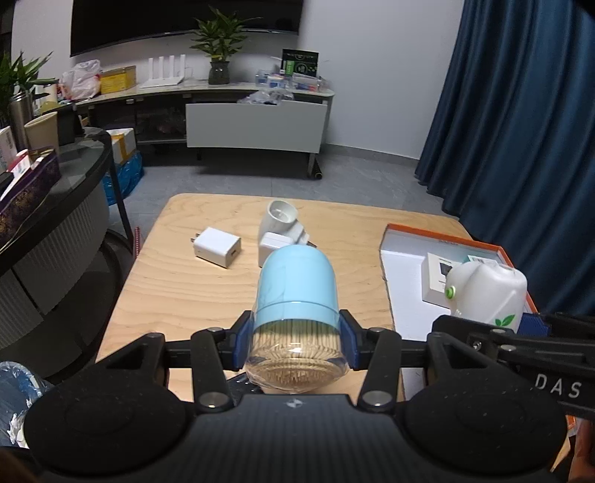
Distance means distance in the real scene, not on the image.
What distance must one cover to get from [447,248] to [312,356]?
36.2 cm

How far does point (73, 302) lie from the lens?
2.085 feet

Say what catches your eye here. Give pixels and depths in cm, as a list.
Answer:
- wooden table (179, 282): 31.2 cm
- blue-capped toothpick jar (296, 320): 12.0 cm
- chargers (219, 247): 32.9 cm

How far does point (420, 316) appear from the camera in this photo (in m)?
0.316

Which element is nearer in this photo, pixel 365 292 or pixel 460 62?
pixel 365 292

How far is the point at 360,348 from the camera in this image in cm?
10.2

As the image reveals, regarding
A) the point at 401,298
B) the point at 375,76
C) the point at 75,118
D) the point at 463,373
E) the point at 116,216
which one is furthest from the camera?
the point at 375,76

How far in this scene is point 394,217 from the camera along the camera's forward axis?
1.595 ft

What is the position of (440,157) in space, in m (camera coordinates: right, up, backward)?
(0.803, 0.542, -1.334)

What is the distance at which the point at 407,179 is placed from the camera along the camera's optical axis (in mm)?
1589

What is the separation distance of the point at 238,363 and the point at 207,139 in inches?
46.18

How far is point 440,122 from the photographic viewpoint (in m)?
1.297

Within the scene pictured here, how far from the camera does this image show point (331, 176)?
142.8cm

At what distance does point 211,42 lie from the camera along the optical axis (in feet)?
3.163

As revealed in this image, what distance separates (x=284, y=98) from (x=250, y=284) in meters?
1.002

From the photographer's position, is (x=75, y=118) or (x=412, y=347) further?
(x=75, y=118)

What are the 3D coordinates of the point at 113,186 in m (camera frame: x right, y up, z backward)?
(-0.495, 0.184, -0.619)

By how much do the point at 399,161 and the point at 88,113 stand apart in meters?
1.873
